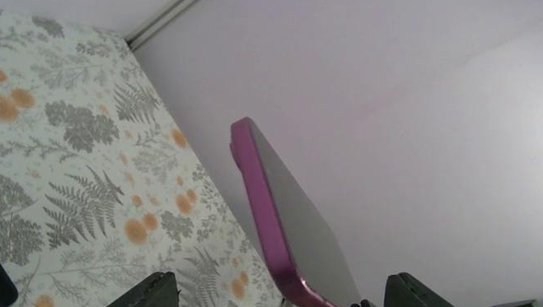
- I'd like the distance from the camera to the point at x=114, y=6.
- 69.2cm
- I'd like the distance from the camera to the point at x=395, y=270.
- 83.3cm
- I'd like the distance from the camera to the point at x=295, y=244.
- 10.8cm
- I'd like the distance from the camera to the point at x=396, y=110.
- 76.1cm
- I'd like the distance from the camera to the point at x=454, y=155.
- 75.3cm
